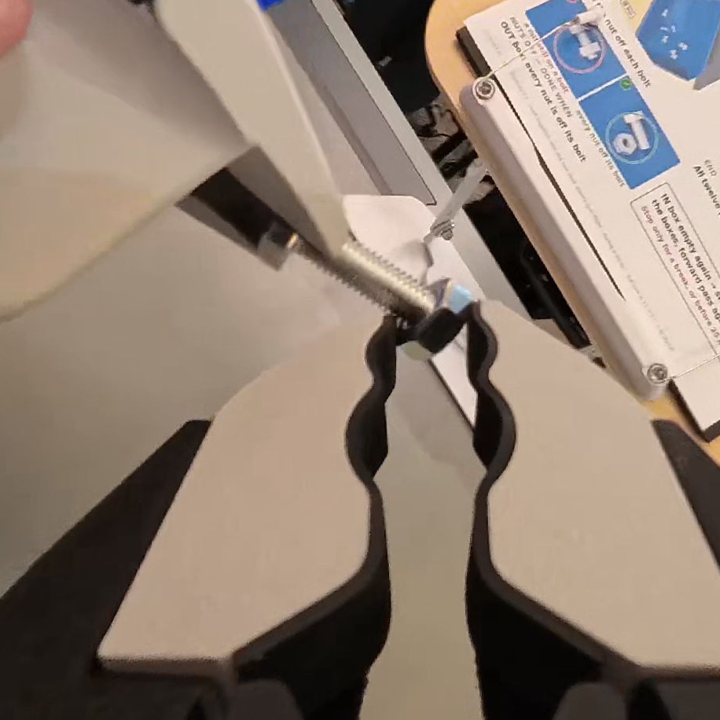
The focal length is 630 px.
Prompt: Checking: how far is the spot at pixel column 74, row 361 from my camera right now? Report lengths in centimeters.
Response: 23.8 cm.

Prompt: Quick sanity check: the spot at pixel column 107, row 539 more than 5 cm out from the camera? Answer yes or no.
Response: Yes.

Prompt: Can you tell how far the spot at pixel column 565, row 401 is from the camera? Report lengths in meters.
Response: 0.095 m.

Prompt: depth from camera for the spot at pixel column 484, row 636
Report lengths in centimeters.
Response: 7.3 cm.

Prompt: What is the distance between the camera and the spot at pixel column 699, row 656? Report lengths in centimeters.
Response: 5.9 cm.

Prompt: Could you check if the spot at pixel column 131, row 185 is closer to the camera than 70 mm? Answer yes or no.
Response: No.

